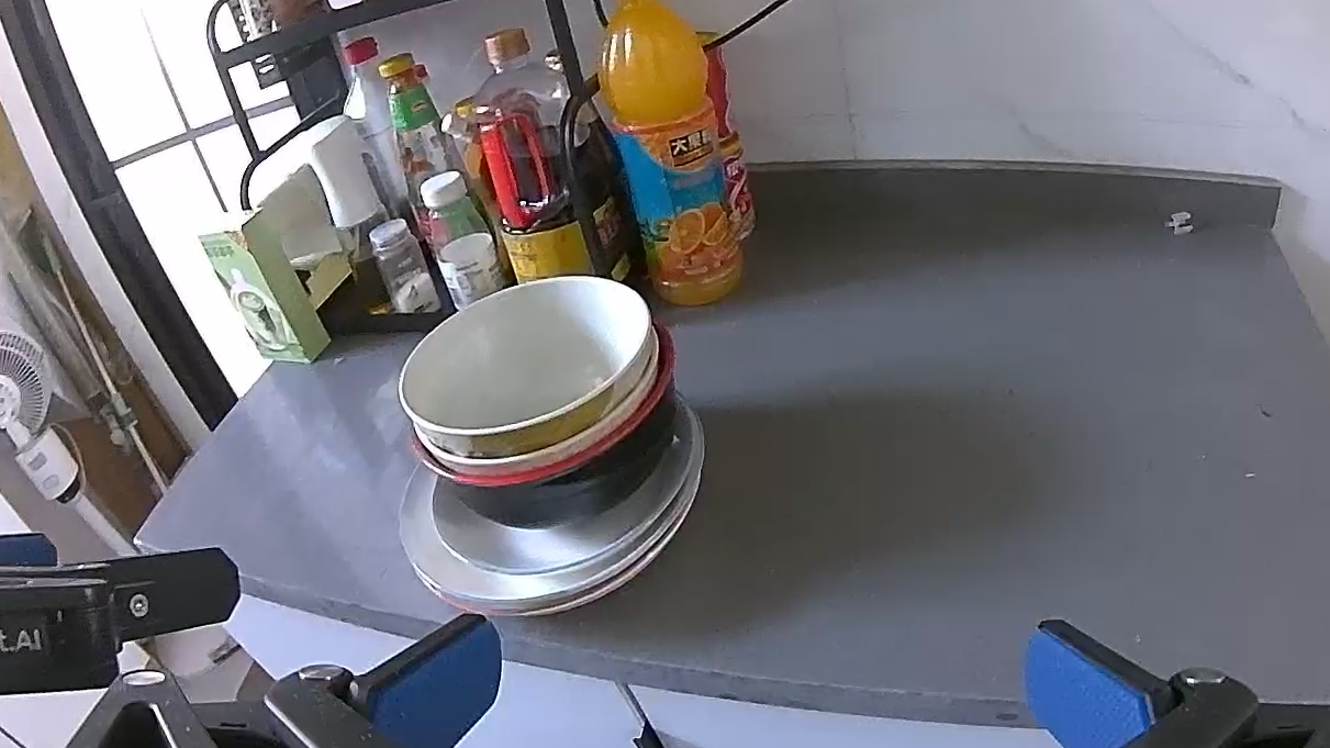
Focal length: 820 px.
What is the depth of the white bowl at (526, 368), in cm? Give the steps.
True span ~ 15.6 cm
Edges: (411, 419), (650, 313)
Span in pixels = sqrt((650 - 411)**2 + (419 - 313)**2) = 261 px
Depth = focal length * true span / span in pixels = 820 * 15.6 / 261 = 49.0 cm
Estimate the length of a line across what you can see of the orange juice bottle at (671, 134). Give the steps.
True span ~ 7.9 cm
Edges: (617, 144), (716, 126)
Span in pixels = sqrt((716 - 617)**2 + (144 - 126)**2) = 101 px
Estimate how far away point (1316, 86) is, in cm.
58.3
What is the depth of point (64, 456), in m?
1.145
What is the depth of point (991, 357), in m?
0.598
